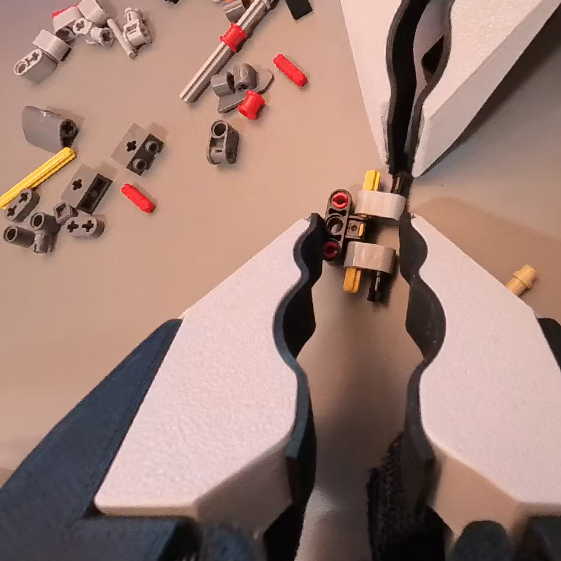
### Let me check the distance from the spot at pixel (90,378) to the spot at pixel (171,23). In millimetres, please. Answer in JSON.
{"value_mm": 145}

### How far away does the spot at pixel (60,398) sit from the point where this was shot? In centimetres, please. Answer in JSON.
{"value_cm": 19.3}

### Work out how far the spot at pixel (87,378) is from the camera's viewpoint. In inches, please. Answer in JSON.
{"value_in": 7.5}

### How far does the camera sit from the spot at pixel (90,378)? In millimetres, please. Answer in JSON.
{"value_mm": 189}

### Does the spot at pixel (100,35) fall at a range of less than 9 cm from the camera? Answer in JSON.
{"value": false}

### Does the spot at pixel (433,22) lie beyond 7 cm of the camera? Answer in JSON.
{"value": true}

